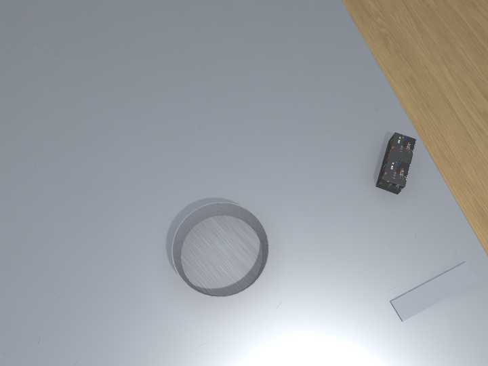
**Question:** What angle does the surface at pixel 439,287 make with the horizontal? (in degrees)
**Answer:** 0

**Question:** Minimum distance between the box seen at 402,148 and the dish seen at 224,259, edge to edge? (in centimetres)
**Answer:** 20

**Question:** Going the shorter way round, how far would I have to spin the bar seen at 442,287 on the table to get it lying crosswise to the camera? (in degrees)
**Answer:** 25

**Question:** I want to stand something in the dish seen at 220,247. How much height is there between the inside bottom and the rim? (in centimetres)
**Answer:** 4

